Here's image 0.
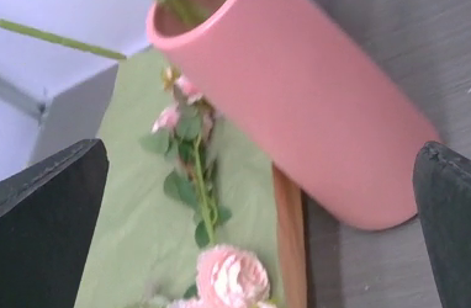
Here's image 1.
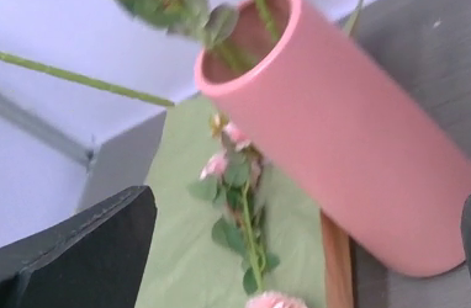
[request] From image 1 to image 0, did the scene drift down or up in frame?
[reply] up
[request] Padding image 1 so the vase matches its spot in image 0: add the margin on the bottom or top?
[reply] bottom
